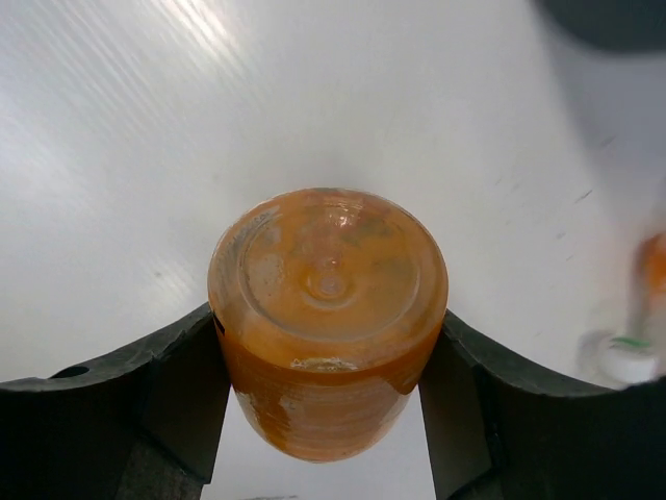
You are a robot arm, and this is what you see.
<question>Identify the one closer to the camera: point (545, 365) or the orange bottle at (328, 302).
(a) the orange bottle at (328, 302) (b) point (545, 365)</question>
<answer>(a) the orange bottle at (328, 302)</answer>
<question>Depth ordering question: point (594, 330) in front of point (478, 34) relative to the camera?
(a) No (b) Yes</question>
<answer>(a) No</answer>
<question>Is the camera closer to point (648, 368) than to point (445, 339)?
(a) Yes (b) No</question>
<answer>(b) No</answer>
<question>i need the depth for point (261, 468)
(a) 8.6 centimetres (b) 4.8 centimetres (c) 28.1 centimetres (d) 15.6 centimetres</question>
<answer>(c) 28.1 centimetres</answer>
